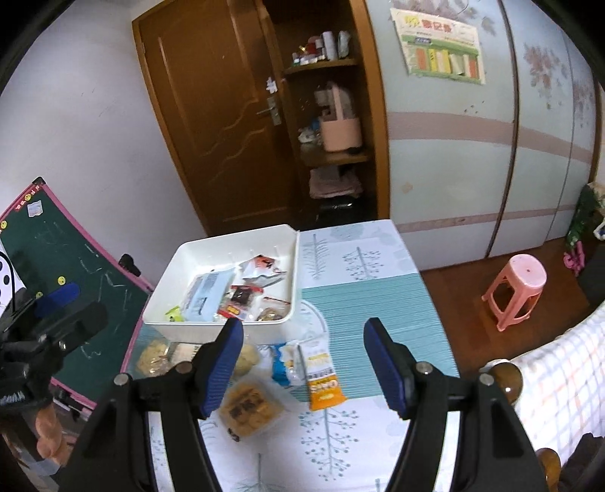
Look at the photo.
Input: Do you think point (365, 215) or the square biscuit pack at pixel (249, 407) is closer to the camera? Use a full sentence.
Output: Looking at point (365, 215) and the square biscuit pack at pixel (249, 407), what sits nearer the lens is the square biscuit pack at pixel (249, 407).
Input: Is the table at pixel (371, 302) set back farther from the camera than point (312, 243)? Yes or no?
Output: No.
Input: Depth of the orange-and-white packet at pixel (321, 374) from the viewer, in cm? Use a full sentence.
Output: The estimated depth of the orange-and-white packet at pixel (321, 374) from the camera is 30.7 cm.
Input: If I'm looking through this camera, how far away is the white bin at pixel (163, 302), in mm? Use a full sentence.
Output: Measured from the camera, the white bin at pixel (163, 302) is 431 mm away.
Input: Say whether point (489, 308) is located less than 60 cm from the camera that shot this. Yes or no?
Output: No.
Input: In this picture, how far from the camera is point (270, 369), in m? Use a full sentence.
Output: The z-distance from the camera to point (270, 369) is 0.348 m.
